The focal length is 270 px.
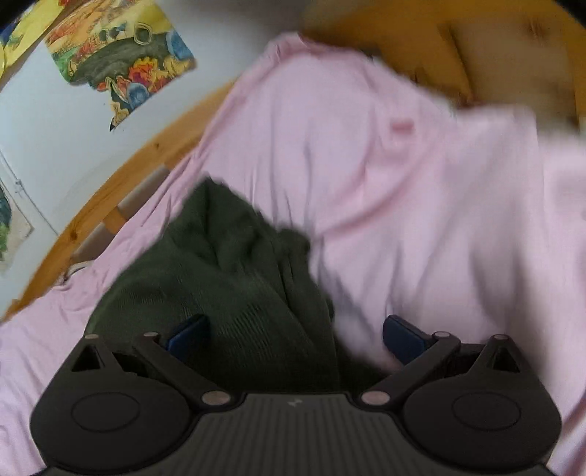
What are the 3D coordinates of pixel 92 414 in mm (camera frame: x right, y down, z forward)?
(-45, 35, 39)

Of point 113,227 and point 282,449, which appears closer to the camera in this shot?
point 282,449

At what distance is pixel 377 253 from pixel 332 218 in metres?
0.05

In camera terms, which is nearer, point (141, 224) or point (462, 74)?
point (462, 74)

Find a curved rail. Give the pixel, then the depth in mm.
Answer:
[109, 190], 455 mm

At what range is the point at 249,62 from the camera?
18.92 inches

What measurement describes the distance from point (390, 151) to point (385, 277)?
110 mm

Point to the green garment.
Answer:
(227, 275)

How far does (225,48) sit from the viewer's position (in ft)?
1.47

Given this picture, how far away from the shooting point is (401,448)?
4.1 cm

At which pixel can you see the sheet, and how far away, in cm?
(421,201), 16.8 cm

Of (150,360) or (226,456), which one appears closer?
(226,456)

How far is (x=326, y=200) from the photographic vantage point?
217mm

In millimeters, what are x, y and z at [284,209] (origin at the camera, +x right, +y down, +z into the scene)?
(-13, -44, 256)

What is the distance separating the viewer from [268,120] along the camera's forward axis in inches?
12.34

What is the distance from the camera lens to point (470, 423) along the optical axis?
43mm

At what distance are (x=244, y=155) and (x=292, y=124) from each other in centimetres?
8.9

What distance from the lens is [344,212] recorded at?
0.668ft

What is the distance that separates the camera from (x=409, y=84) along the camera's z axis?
8.85 inches

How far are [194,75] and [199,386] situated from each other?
61.3 cm
